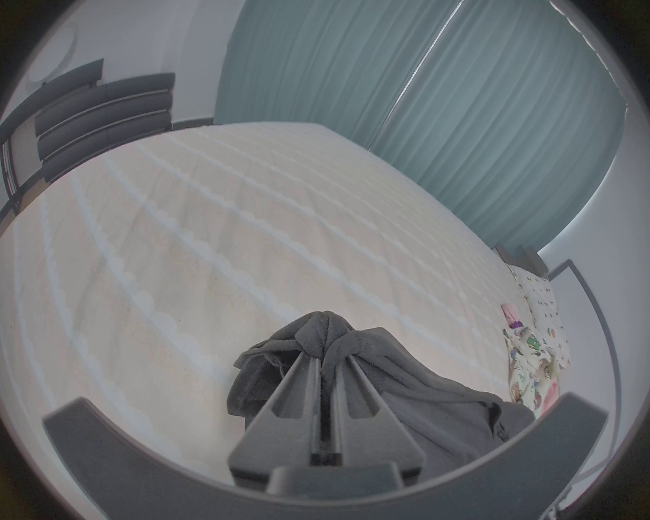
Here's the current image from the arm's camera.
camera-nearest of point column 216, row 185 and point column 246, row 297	point column 246, row 297
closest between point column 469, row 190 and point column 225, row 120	point column 469, row 190
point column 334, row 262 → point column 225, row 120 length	219.1cm
